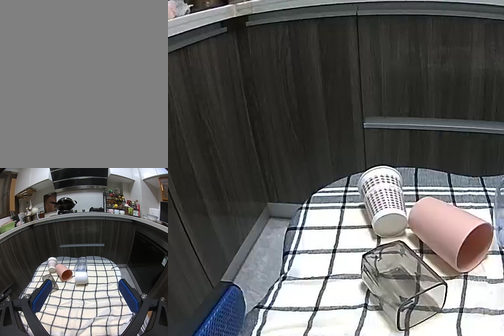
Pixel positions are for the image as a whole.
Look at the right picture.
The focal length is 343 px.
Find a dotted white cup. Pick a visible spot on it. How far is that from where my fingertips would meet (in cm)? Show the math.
Where the fingertips would meet: at (384, 276), depth ≈ 13.1 cm
Dotted white cup: at (384, 199), depth ≈ 50.3 cm
Forward = object depth − fingertip depth = 50.3 − 13.1 = 37.2 cm
Right of the fingertips ≈ 0.0 cm
Down from the fingertips ≈ -1.6 cm
Straight-line distance = √(forward² + right² + down²) = √(37.2² + 0.0² + (-1.6)²) = 37.2 cm
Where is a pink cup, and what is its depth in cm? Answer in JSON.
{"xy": [449, 233], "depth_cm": 43.1}
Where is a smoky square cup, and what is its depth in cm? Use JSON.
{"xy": [404, 286], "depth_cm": 39.3}
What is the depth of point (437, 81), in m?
0.949
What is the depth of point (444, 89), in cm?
96.0
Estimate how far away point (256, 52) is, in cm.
95.2
